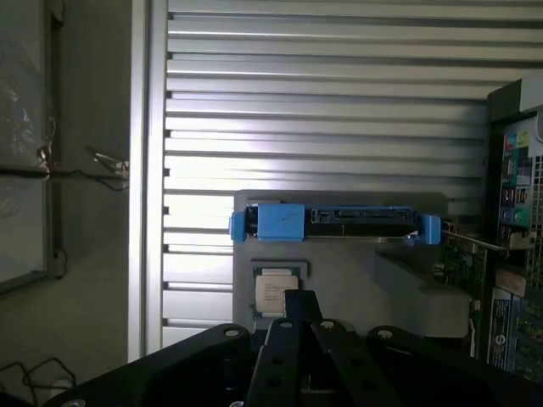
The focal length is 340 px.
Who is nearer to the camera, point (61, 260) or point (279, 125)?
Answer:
Looking at point (61, 260) and point (279, 125), what sits nearer the lens is point (279, 125).
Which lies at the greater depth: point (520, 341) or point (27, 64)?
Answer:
In this photo, of point (520, 341) and point (27, 64), the more distant one is point (27, 64).
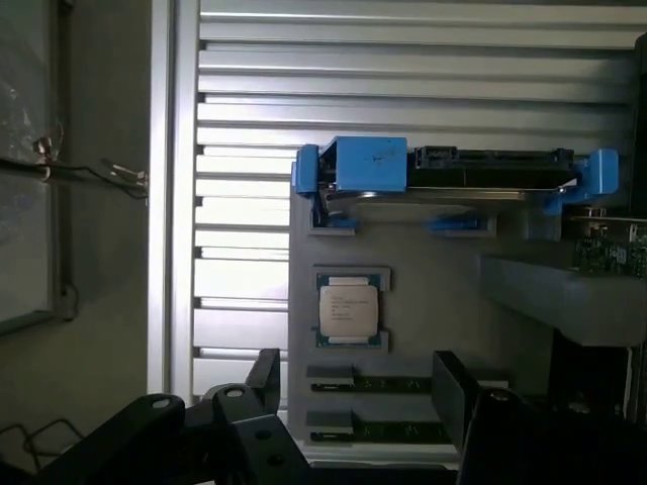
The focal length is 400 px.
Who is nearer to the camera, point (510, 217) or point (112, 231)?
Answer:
Looking at point (510, 217) and point (112, 231), what sits nearer the lens is point (510, 217).
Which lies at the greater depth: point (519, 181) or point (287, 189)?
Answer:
In this photo, of point (519, 181) and point (287, 189), the more distant one is point (287, 189).
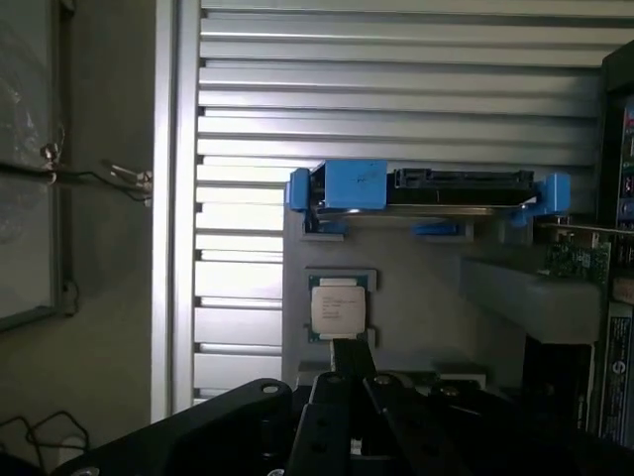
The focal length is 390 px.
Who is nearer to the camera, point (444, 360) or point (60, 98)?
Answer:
Looking at point (444, 360) and point (60, 98), what sits nearer the lens is point (444, 360).
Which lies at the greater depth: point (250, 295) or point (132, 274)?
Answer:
In this photo, of point (250, 295) and point (132, 274), the more distant one is point (132, 274).
